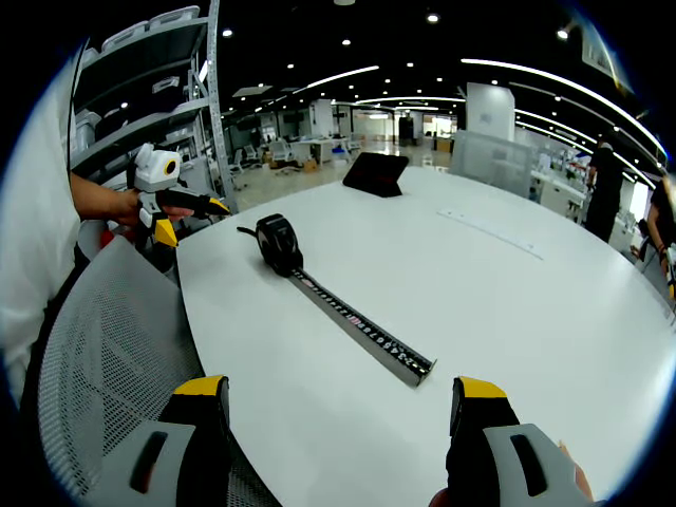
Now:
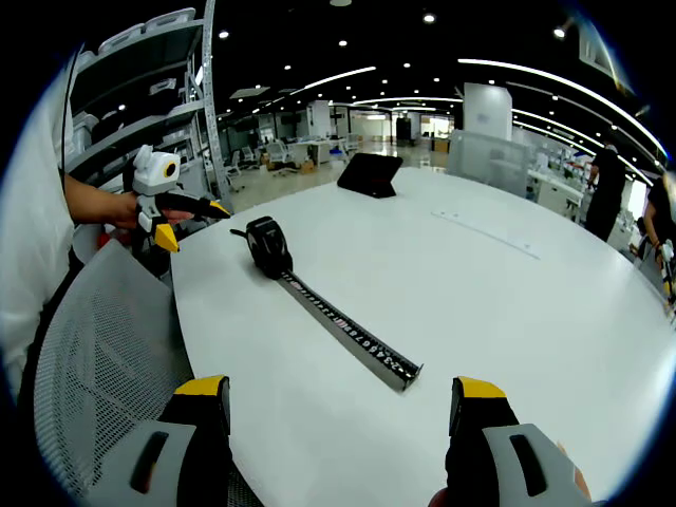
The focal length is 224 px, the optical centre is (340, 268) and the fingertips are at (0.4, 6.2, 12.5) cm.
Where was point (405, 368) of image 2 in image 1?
[419, 363]
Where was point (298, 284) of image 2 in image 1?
[309, 282]
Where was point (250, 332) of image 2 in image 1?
[261, 329]
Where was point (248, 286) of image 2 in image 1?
[256, 283]
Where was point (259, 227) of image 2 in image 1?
[270, 225]
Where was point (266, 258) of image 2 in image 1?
[277, 255]
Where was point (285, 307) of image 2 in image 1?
[295, 305]
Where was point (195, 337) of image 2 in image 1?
[205, 334]
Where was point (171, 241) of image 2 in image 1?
[170, 236]
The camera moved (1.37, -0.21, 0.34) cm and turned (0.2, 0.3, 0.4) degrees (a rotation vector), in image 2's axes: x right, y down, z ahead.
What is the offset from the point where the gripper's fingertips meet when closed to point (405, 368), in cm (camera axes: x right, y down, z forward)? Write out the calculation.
In image 1: (419, 363)
Lens distortion: too large to triangulate
Depth by eye: about 18.9 cm
Right of the camera: about 6.1 cm
Down from the camera: about 9.3 cm
From the fingertips = (right, down, depth) - fingertips = (6.1, 9.3, 18.9) - (0.4, 6.2, 12.5) = (5.7, 3.1, 6.4) cm
Between the fingers? no
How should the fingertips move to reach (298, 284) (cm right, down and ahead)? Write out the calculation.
In image 1: (309, 282)
Lens distortion: small
Without the rotation = (309, 282) rotated by (-0.2, -0.3, -0.4) degrees = (308, 283)
Parallax in x = 308 - 298 = 10 px
Pixels from centre = 308 - 340 = -32 px
Depth = (focal length * move right - pixels from centre * move ahead) / parallax = (224 * 1.37 - (-32) * 0.34) / 10 = (306.88 - (-10.88)) / 10 = 317.76 / 10 = 31.8 cm
Right of the camera = (x - centre x) * depth / focal length = (298 - 340) * 31.8 / 224 = -6.0 cm
Down from the camera = (y - centre y) * depth / focal length = (284 - 268) * 31.8 / 224 = 2.3 cm
From the fingertips = (right, down, depth) - fingertips = (-6.0, 2.3, 31.8) - (0.4, 6.2, 12.5) = (-6.4, -3.9, 19.3) cm
Between the fingers? no
